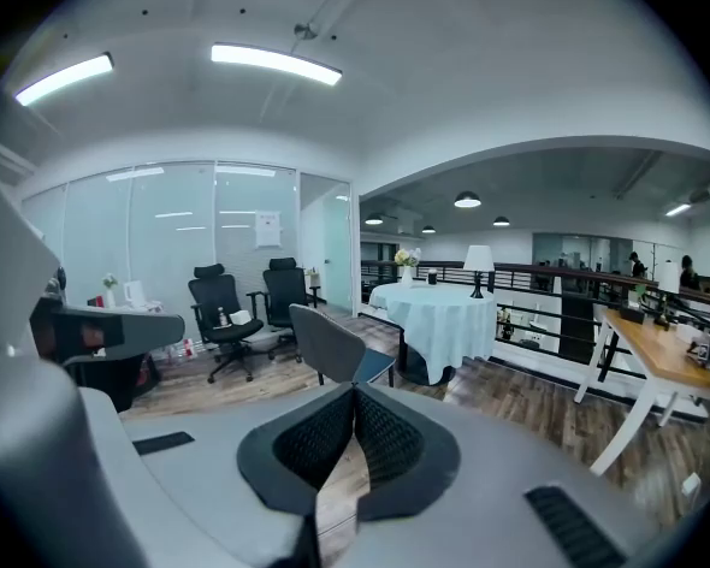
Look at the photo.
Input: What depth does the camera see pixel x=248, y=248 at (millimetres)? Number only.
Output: 2102
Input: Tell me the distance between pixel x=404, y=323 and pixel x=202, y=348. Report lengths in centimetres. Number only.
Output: 238.2
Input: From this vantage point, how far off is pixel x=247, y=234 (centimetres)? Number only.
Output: 208.2
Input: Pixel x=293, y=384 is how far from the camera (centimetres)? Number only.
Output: 139.5
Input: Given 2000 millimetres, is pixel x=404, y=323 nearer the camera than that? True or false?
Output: True.
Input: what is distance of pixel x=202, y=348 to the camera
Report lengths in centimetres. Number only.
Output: 180.0
